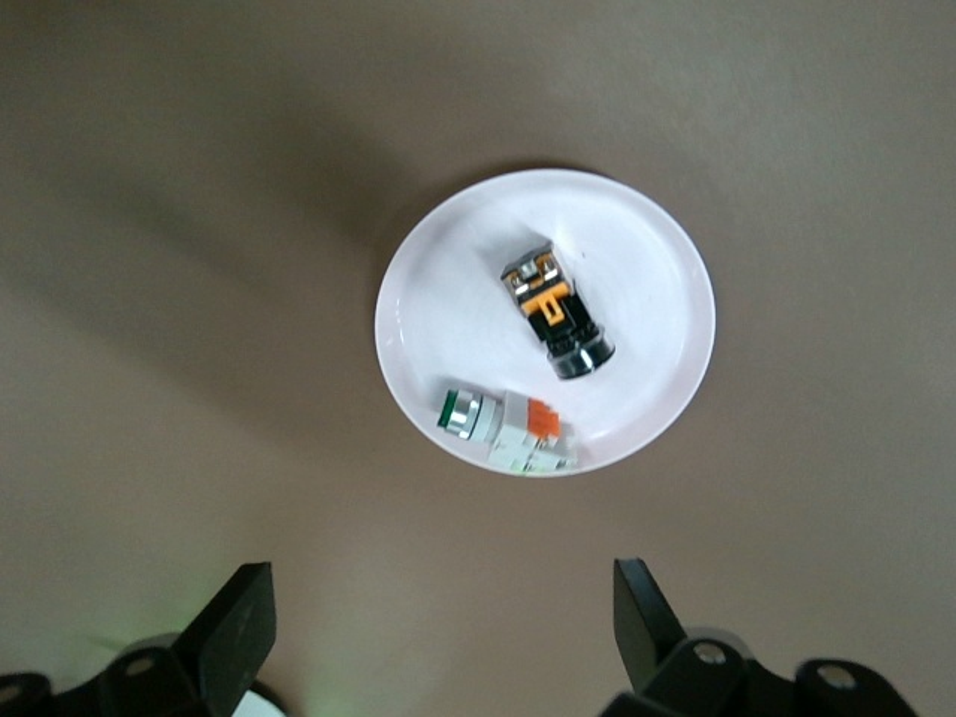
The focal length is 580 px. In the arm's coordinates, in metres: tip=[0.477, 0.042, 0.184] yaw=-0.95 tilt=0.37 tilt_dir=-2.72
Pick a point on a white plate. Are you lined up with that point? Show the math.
White plate: at (450, 327)
Where the gripper would land: (483, 317)
Gap right in the image ≈ -0.019 m
Gap up in the image ≈ -0.006 m
Image right, in the arm's axes = (cos(yaw), sin(yaw)) = (cos(-0.95), sin(-0.95)) = (0.582, -0.813)
Image up, in the arm's axes = (-sin(yaw), cos(yaw)) = (0.813, 0.582)
Move = gap right * image right + gap up * image up = -0.019 * (0.582, -0.813) + (-0.006) * (0.813, 0.582) = (-0.016, 0.012) m
Goal = tip + move = (0.477, 0.042) + (-0.016, 0.012) = (0.461, 0.054) m
Length of the move = sqrt((-0.016)^2 + 0.012^2) = 0.02000 m
Lined up (within 0.02 m)? 0.02000 >= 0.02, so no
